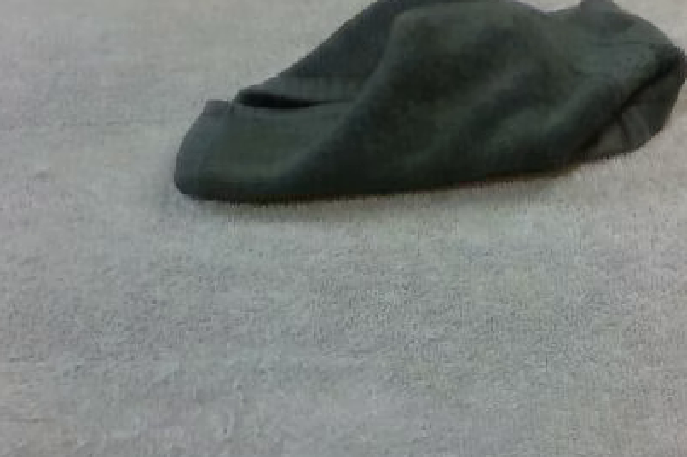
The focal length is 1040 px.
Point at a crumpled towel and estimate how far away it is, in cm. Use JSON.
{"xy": [430, 87], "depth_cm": 50.4}
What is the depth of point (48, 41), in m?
0.654
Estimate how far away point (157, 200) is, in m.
0.547
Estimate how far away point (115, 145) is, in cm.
58.3
